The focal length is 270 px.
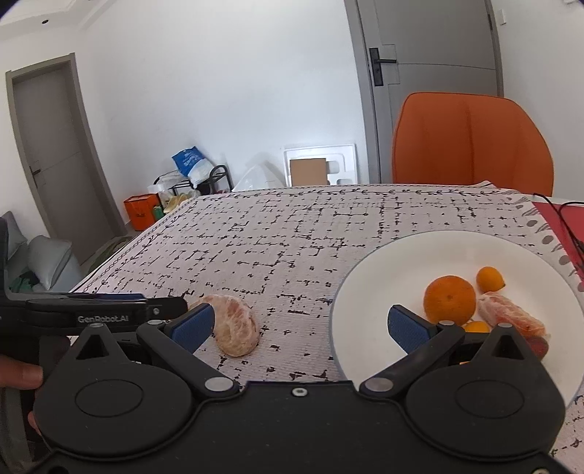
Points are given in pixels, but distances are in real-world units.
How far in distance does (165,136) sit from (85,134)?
94.4cm

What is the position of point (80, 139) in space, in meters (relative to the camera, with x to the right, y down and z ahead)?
(-2.050, -0.960, 1.810)

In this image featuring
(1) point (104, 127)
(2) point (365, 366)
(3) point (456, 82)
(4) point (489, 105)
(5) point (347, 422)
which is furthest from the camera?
(1) point (104, 127)

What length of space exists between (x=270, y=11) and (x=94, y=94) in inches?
73.44

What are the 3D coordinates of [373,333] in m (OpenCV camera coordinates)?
(0.053, 0.066, 0.183)

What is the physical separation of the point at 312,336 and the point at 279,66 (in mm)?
1615

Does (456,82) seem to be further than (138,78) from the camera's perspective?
No

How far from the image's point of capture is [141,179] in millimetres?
2161

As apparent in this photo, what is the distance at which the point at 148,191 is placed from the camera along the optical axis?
2.151m

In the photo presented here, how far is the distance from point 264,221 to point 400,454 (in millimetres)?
369

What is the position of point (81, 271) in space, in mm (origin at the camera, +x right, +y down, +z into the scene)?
(-1277, 177, 1215)

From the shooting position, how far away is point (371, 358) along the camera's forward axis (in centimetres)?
16.2

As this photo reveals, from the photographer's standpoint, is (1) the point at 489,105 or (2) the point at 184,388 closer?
(2) the point at 184,388

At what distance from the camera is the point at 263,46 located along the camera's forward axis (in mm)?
1319

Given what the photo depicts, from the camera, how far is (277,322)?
0.742ft

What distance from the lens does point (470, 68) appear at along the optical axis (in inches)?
40.50

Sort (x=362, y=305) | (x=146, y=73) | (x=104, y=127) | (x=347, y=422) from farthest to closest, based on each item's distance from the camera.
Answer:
(x=104, y=127) → (x=146, y=73) → (x=362, y=305) → (x=347, y=422)

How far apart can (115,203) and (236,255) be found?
101.32 inches

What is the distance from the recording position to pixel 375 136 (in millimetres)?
1436

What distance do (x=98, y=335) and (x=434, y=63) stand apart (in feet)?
5.322

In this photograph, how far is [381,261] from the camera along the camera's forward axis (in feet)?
0.727

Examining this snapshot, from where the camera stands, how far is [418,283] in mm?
224

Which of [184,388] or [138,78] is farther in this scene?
[138,78]
